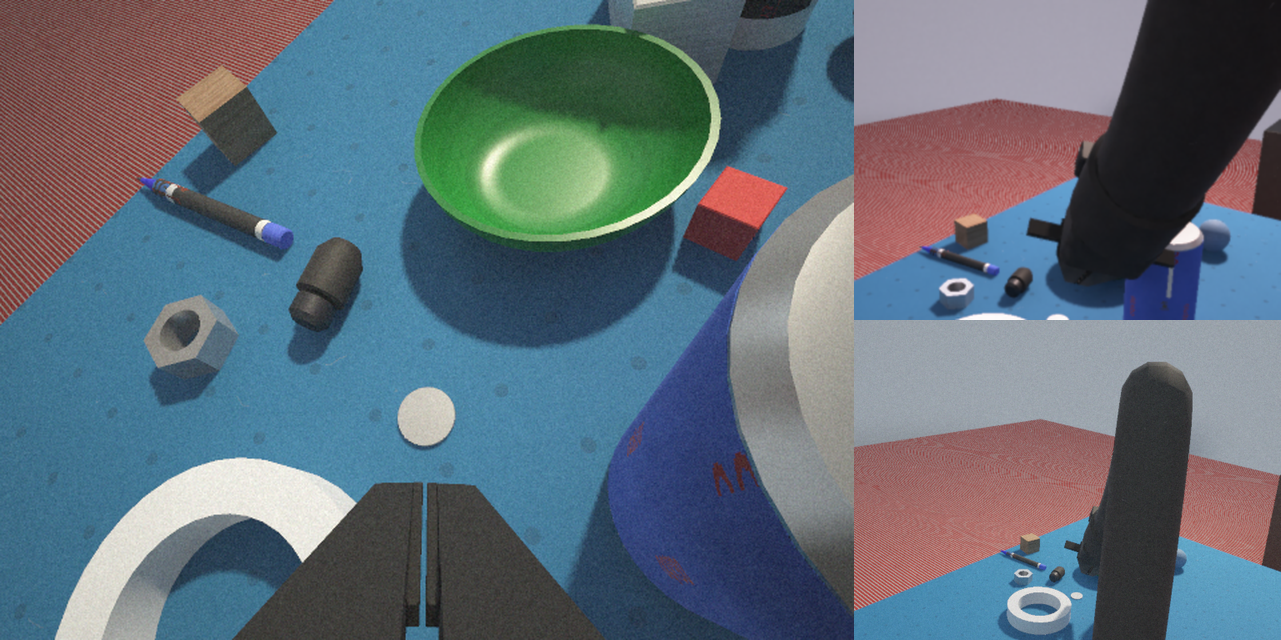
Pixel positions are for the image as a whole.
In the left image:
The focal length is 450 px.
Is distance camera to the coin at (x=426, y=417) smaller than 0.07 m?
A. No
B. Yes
A. No
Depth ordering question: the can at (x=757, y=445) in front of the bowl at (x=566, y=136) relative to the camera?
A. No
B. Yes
B. Yes
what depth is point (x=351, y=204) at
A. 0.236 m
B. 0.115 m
A. 0.236 m
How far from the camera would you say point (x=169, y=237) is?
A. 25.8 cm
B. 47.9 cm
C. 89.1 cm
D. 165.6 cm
A. 25.8 cm
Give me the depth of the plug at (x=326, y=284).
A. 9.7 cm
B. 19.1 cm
B. 19.1 cm
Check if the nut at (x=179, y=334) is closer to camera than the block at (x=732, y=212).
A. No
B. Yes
A. No
